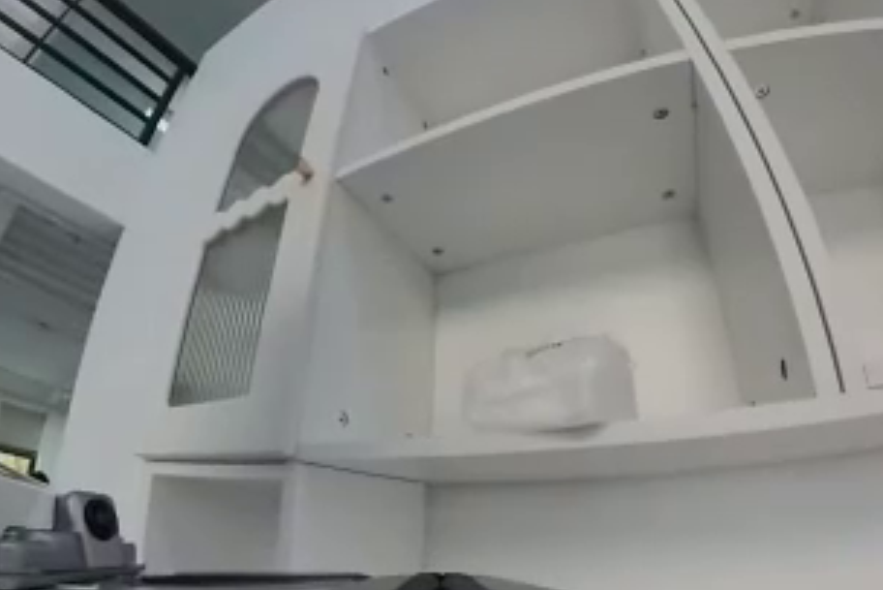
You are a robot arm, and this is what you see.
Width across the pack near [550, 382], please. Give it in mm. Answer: 54 millimeters.
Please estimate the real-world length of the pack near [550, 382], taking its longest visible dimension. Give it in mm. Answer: 115 millimeters.
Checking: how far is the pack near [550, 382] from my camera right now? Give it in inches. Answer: 10.7 inches.
